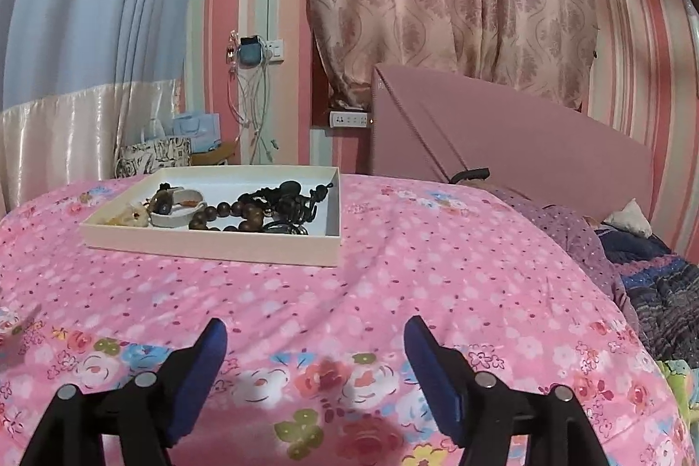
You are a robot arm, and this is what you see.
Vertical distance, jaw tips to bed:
0.065 m.
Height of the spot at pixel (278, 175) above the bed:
0.023 m.
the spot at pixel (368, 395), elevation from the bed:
0.000 m.
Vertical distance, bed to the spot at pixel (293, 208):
0.024 m.
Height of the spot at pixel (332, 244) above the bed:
0.023 m.
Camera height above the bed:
0.158 m.
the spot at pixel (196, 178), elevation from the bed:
0.021 m.
